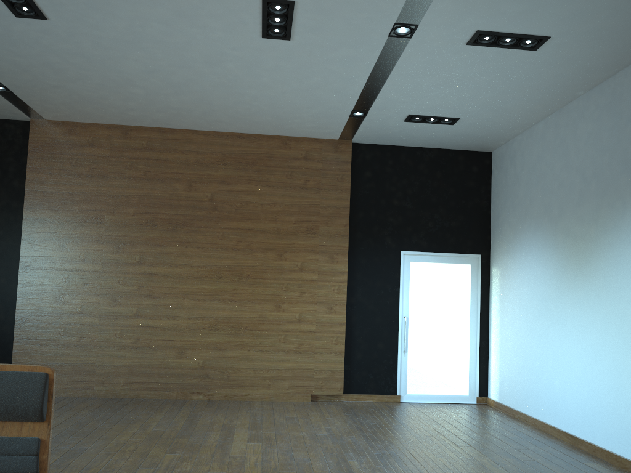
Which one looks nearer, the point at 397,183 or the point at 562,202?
the point at 562,202

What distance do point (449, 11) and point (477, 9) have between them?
0.69 ft

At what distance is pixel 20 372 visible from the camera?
6.75 ft

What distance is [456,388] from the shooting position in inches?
310

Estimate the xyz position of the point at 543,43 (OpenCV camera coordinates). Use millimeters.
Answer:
(1980, -1894, 4733)

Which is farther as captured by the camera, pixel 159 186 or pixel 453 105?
pixel 159 186

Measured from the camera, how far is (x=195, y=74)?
5708 mm

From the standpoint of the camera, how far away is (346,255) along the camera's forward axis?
25.4 feet

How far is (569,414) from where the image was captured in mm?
5838

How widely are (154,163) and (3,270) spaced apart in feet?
8.11

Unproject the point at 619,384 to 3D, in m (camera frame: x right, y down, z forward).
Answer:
(2.81, 1.13, 5.04)

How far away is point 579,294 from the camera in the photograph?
575 cm

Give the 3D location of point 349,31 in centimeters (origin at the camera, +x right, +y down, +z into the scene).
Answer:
(29, -197, 467)

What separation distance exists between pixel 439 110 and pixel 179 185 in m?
3.60

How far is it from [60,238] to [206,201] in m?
2.01

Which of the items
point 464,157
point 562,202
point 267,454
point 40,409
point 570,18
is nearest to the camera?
point 40,409

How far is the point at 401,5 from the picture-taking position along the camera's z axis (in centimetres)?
424

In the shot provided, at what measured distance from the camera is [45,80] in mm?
6035

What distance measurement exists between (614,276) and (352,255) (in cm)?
353

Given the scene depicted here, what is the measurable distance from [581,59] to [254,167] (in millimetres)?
4271

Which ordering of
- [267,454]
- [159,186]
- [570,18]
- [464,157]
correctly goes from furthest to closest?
[464,157] > [159,186] > [267,454] > [570,18]

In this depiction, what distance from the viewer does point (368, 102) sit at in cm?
634
